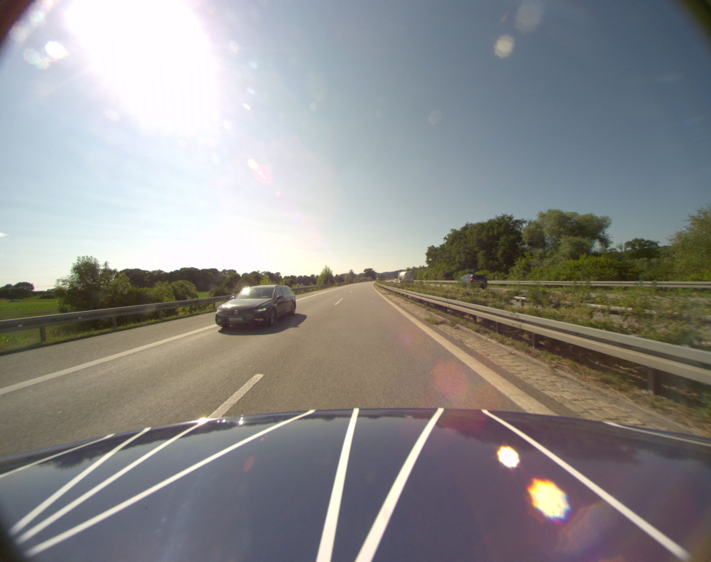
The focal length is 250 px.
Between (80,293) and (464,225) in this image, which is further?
(464,225)

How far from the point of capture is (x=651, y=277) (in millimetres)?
20348

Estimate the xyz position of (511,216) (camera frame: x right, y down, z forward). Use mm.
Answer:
(32929, -14369, 53315)

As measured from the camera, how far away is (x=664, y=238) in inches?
959

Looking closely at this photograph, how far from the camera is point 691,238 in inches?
897

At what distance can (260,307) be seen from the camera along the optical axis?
8.48 meters

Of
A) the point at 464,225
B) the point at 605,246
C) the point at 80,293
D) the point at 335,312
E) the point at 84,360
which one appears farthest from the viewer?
the point at 464,225

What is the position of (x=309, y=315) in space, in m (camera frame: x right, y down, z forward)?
(-2.35, 1.55, 12.30)

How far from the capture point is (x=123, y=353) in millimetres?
6214

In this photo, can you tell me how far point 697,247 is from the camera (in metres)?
20.7

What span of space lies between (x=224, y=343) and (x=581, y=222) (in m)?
57.2

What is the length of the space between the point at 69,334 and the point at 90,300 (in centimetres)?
1021

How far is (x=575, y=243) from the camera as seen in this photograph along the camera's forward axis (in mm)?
38681

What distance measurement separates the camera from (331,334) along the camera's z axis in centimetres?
790

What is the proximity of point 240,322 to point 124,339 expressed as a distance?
3.58 m

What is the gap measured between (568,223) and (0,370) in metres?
61.3

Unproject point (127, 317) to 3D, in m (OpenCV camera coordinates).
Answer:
(-8.54, 1.24, 9.32)

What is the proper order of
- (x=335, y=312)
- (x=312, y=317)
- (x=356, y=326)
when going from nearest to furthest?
(x=356, y=326) → (x=312, y=317) → (x=335, y=312)

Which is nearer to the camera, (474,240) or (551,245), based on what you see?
(551,245)

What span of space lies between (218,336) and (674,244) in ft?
120

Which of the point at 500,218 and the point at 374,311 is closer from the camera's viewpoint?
the point at 374,311

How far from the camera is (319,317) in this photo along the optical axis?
11.6 m

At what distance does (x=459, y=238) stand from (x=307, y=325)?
214 feet
